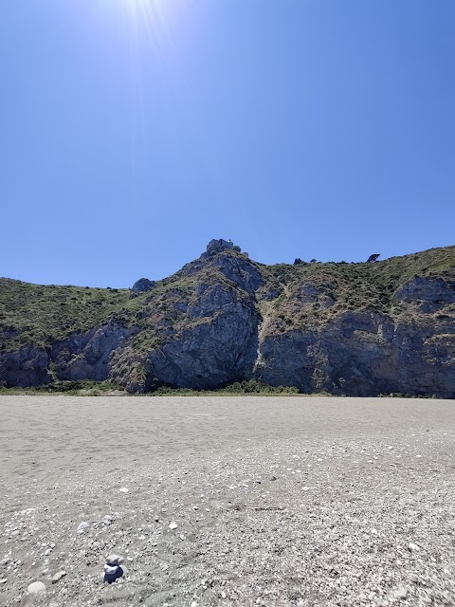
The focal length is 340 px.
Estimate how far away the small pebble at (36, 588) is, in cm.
509.8
